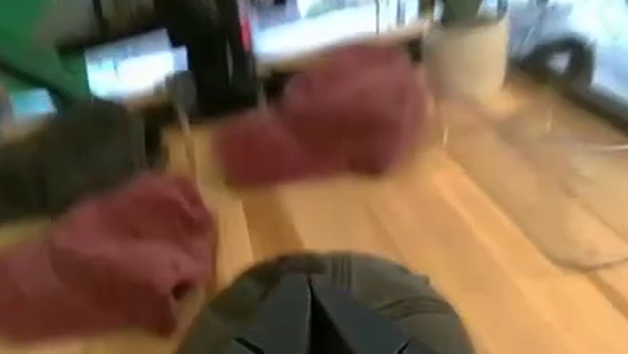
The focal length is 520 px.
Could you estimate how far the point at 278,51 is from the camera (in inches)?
32.60

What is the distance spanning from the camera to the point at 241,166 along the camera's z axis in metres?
0.540

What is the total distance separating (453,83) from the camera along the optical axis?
0.633 meters

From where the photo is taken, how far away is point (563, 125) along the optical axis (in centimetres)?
55.0

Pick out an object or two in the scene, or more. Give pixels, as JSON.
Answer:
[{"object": "grey cap", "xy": [400, 298]}]

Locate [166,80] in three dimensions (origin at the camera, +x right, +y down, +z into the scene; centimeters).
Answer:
(-23.4, -15.2, 80.3)

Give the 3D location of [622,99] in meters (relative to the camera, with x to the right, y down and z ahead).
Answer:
(0.315, -0.079, 0.566)

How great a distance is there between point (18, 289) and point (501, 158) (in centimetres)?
44.9

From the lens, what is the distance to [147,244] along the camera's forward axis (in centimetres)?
39.0

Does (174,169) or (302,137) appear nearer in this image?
(302,137)

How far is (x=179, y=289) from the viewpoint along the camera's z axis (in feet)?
1.287

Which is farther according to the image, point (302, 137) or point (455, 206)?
point (302, 137)

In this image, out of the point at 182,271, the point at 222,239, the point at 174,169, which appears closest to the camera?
the point at 182,271

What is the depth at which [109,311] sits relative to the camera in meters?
0.382

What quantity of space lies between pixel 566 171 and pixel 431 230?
14.2 cm

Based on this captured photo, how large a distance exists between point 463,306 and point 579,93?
0.341m

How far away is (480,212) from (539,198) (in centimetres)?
5.1

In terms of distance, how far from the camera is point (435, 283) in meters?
0.389
